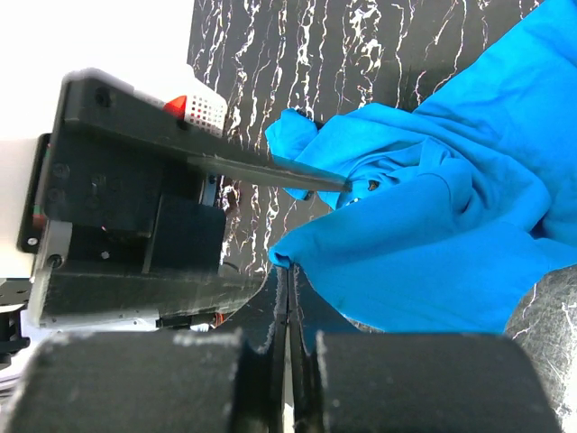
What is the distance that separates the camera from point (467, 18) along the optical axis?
384mm

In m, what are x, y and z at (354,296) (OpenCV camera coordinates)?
(0.033, 0.040, 0.185)

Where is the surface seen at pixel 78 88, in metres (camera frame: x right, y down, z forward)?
(-0.079, -0.049, 0.130)

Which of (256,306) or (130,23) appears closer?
(256,306)

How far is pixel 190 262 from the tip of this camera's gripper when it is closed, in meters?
0.066

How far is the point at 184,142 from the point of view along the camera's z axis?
15.3 centimetres

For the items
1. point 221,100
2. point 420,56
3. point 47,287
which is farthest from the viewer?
point 221,100

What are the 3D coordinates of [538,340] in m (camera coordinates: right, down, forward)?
(0.024, 0.011, 0.033)

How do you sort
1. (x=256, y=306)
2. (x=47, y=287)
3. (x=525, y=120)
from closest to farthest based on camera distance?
(x=256, y=306), (x=47, y=287), (x=525, y=120)

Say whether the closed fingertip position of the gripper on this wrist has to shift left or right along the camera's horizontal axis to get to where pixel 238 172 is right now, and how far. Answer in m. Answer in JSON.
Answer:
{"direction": "left", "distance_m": 0.024}

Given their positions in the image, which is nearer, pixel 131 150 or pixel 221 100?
pixel 131 150

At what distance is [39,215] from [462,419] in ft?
0.511

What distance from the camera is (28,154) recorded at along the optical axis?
136mm

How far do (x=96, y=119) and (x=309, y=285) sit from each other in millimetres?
101

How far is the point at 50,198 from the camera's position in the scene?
0.134 metres

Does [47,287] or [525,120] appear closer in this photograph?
[47,287]

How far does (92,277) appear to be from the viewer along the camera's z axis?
13.6cm

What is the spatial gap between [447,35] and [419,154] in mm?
154

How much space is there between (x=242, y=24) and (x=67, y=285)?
67.9 centimetres

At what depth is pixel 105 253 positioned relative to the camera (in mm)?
166

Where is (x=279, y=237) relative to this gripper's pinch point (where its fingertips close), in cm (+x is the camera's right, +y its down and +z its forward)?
(-2.0, 1.0, 44.3)

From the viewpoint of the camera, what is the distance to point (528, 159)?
326 mm

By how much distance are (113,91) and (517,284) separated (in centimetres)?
29.8

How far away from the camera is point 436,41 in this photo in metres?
0.408

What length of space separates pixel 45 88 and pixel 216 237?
2.387ft

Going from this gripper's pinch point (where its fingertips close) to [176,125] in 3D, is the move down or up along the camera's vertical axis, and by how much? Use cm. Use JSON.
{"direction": "up", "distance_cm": 6.0}

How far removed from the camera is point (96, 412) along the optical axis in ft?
0.097
